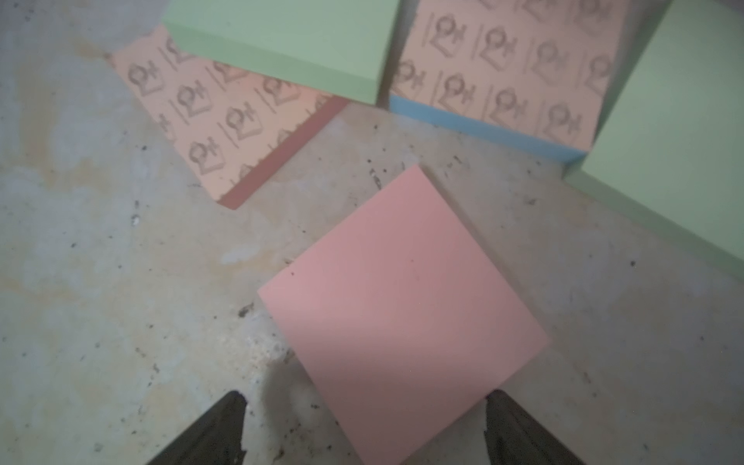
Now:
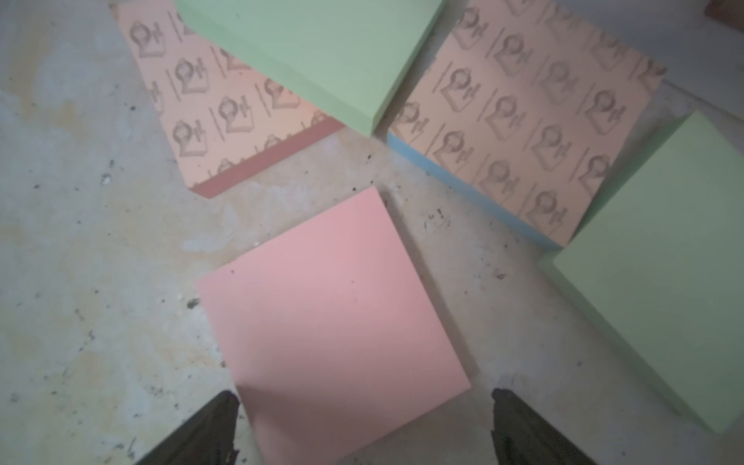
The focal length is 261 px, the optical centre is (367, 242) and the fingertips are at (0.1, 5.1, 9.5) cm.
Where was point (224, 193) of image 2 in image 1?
[247, 200]
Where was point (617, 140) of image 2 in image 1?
[612, 36]
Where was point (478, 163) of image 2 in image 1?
[484, 98]
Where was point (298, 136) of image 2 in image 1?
[306, 123]
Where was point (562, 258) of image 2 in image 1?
[590, 163]
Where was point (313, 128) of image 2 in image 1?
[319, 112]
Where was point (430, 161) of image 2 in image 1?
[437, 109]
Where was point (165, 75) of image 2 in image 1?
[169, 105]
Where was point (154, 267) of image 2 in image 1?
[199, 289]
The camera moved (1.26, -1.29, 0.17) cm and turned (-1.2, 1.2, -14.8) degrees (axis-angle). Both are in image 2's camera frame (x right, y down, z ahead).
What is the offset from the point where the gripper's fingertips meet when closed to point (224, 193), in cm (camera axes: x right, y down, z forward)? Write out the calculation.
Same point in image 1: (247, 200)
Lens distortion: small
Corrected for the turn = (247, 200) rotated by (1.2, -1.2, 14.8) degrees = (255, 164)
Parallax in x = 255 - 224 = 31 px
Pixels from centre = 255 - 367 = -112 px
Depth = (focal length × move right - pixels from centre × move ahead) / parallax = (261 × 1.26 - (-112) × 0.17) / 31 = (328.86 - (-19.04)) / 31 = 347.9 / 31 = 11.2 cm
Right of the camera = (x - centre x) × depth / focal length = (224 - 367) × 11.2 / 261 = -6.1 cm
Down from the camera = (y - centre y) × depth / focal length = (193 - 242) × 11.2 / 261 = -2.1 cm
Offset = (right, down, depth) - fingertips = (-6.1, -2.1, 11.2) - (0.1, 5.1, 9.5) = (-6.2, -7.2, 1.7) cm
Between the fingers? no
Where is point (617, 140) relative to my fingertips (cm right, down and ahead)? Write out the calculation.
Same point in image 1: (612, 36)
Lens distortion: small, but non-square pixels can throw off triangulation
Depth ≈ 9.7 cm
Right of the camera ≈ 9.4 cm
Down from the camera ≈ -3.6 cm
Offset = (right, down, depth) - fingertips = (9.4, -3.6, 9.7) - (0.1, 5.1, 9.5) = (9.3, -8.7, 0.2) cm
Between the fingers? no
